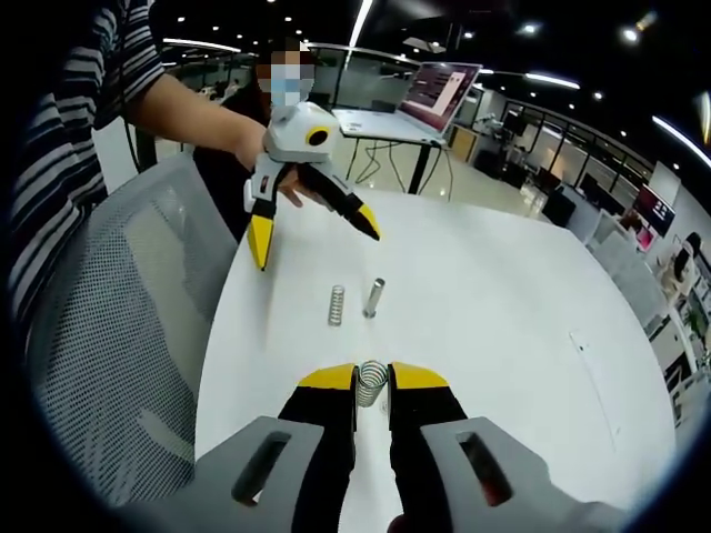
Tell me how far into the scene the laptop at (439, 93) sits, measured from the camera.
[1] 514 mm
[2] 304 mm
[1] 514 mm
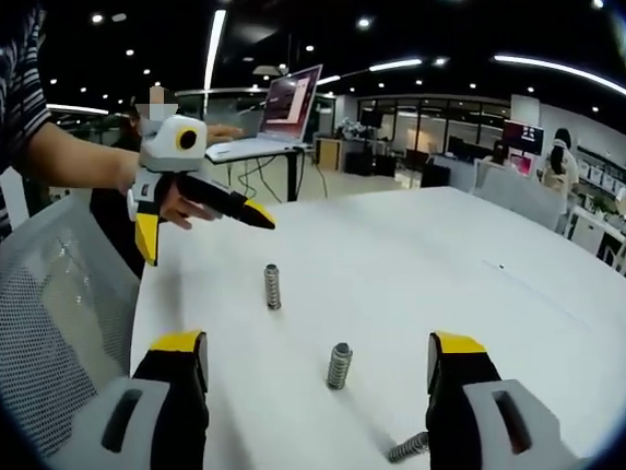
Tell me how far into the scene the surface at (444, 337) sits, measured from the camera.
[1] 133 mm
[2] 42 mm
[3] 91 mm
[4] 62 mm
[3] 91 mm
